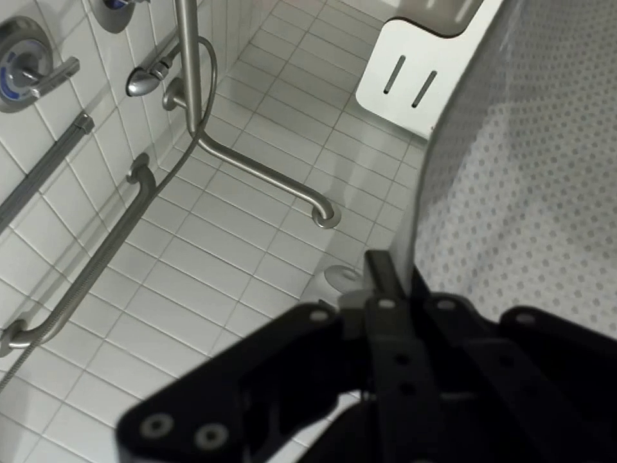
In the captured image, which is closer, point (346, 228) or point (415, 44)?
point (415, 44)

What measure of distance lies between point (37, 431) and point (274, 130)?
0.953 m

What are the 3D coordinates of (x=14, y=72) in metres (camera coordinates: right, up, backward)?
(-0.363, 0.196, -0.580)

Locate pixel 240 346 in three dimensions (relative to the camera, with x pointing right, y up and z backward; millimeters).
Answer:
(-16, -26, -107)

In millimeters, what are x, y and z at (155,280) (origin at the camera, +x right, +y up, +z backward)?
(-379, -121, -1169)

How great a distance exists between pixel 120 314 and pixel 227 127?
1.945 feet

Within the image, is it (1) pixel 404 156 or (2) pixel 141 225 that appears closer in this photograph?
(2) pixel 141 225

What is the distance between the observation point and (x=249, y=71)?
1450 mm

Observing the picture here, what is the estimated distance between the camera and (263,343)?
108 millimetres

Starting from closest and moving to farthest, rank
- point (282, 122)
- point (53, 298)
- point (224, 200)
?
point (53, 298) < point (224, 200) < point (282, 122)

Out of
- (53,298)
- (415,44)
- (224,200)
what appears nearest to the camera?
(53,298)

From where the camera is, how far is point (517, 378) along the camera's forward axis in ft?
0.300

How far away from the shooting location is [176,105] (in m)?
1.097

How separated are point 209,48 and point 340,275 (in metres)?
0.613

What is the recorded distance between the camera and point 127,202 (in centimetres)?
113.3

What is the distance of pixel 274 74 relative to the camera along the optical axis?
1.466 m

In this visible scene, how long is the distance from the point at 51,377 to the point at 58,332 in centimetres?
10.0

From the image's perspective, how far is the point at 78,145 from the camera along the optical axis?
0.813 meters

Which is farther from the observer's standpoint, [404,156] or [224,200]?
[404,156]

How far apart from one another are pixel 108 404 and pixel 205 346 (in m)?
0.242

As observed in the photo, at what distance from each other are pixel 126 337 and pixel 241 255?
0.337 meters

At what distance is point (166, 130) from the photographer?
3.753ft

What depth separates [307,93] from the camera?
4.804 feet
